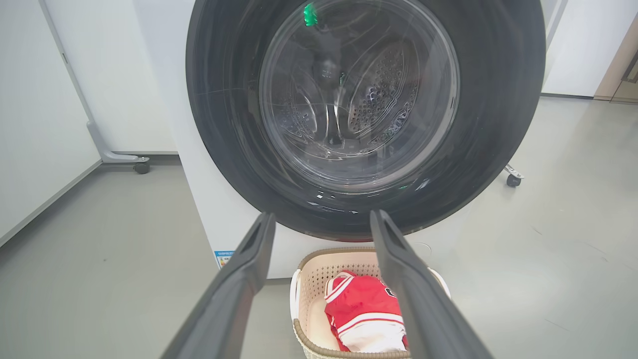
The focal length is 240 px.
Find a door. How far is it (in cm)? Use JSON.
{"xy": [321, 215], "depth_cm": 42.7}
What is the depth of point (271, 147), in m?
0.40
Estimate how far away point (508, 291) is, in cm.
59.9
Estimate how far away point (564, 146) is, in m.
1.42
